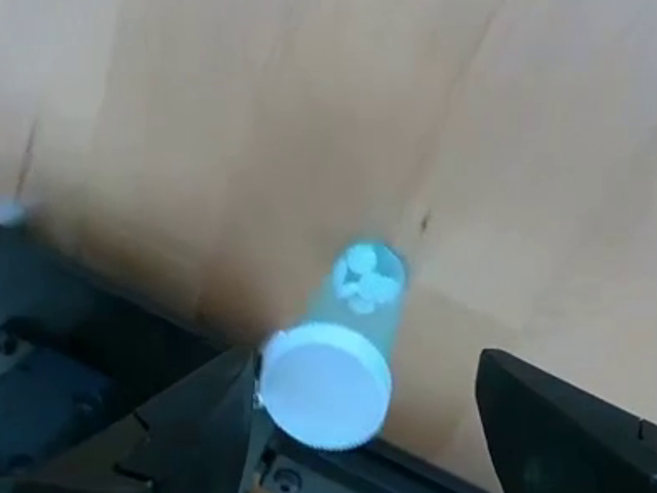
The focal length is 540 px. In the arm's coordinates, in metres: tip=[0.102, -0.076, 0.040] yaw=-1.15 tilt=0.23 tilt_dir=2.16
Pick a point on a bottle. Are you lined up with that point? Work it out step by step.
Bottle: pixel (341, 359)
Spot straight below the gripper: (362, 366)
Gap right in the image ≈ -0.005 m
Gap up in the image ≈ 0.002 m
Image right, in the arm's axes = (cos(yaw), sin(yaw)) = (cos(-1.15), sin(-1.15)) = (0.408, -0.913)
Image up, in the arm's axes = (-sin(yaw), cos(yaw)) = (0.913, 0.408)
Move = gap right × image right + gap up × image up = -0.005 × (0.408, -0.913) + 0.002 × (0.913, 0.408) = (0.000, 0.005) m
New position = tip + move = (0.102, -0.076) + (0.000, 0.005) = (0.102, -0.071) m
Length of the move = √(0.000² + 0.005²) = 0.005 m
Lined up (within 0.02 m)? 0.005 < 0.02, so yes
